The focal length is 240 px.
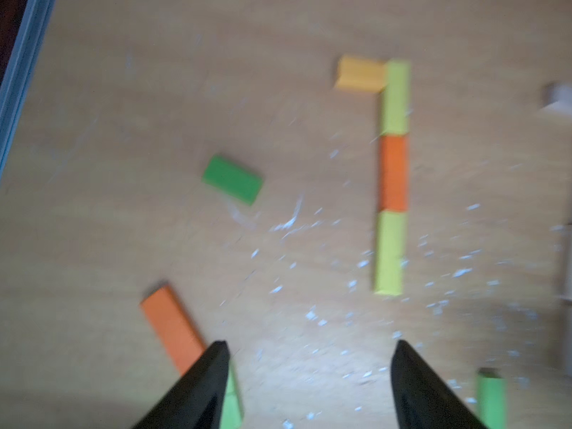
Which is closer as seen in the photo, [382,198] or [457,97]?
[382,198]

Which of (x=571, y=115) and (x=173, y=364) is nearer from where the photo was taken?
(x=173, y=364)

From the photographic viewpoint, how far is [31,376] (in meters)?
0.262

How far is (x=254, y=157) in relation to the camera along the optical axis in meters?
0.290

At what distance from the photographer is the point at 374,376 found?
26.5cm

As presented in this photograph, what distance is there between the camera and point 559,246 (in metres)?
0.283

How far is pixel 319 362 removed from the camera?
0.872 ft

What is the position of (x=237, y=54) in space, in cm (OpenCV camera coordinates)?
(-5.9, -18.4, 30.4)

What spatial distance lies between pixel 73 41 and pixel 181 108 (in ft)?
0.468

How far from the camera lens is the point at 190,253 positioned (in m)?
0.277

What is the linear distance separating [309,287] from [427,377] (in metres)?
0.207

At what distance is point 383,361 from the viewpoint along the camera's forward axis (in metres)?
0.267

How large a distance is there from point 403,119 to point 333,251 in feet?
0.575

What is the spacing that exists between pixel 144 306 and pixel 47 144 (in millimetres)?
202

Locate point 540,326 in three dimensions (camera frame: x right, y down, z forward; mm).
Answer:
(316, 131, 273)

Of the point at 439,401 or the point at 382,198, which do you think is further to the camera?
the point at 382,198

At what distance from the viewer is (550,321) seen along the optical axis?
0.273 meters

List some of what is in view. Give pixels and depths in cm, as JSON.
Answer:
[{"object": "dark green block", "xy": [232, 179], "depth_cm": 27.3}]
